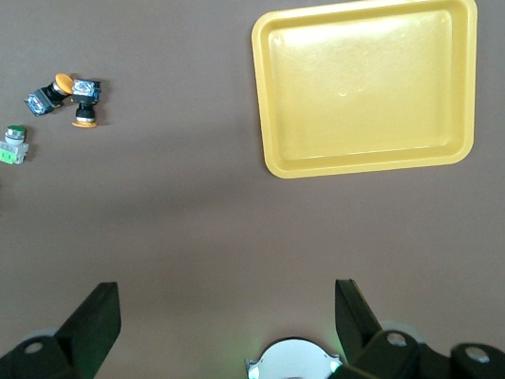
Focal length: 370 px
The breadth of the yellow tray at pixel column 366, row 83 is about 0.333m.
